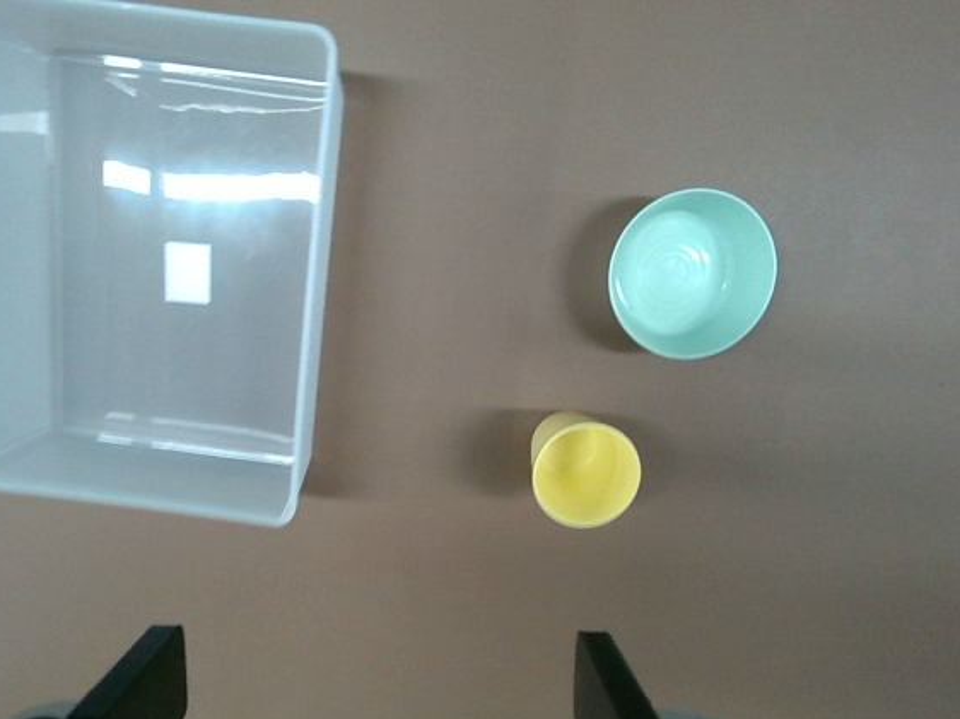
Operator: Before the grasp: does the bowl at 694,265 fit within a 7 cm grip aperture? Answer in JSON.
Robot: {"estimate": false}
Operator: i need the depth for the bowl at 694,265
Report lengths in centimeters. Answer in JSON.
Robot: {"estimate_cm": 51.2}
